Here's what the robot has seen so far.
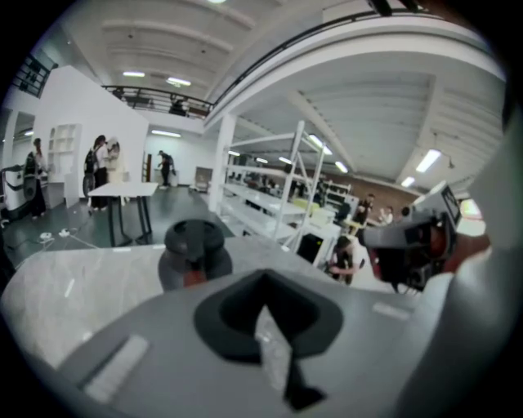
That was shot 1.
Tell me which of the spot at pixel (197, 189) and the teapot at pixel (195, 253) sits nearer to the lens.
That would be the teapot at pixel (195, 253).
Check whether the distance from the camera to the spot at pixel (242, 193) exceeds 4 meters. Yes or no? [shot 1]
no
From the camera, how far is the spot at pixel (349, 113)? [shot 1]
1.62 meters.
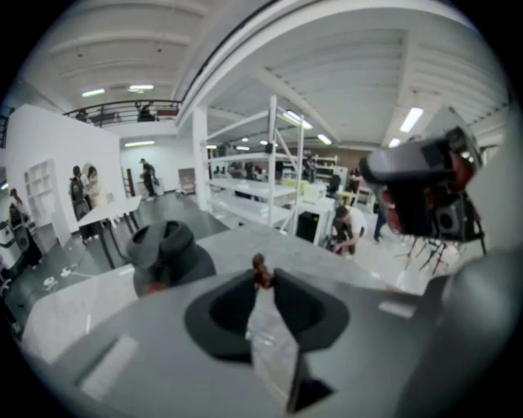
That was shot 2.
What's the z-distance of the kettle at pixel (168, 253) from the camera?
Roughly 0.12 meters.
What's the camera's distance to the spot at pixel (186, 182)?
That's 5.04 meters.
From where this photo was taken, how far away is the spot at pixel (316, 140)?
4.97 meters from the camera.
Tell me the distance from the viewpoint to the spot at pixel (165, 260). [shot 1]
The spot at pixel (165, 260) sits about 0.16 meters away.
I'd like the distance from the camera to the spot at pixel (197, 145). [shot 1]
The spot at pixel (197, 145) sits about 4.78 meters away.
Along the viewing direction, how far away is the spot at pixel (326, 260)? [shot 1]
Maybe 2.21 meters.
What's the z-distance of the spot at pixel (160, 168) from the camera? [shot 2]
4.12 meters from the camera.
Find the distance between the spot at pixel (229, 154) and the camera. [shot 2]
I'd estimate 1.91 meters.
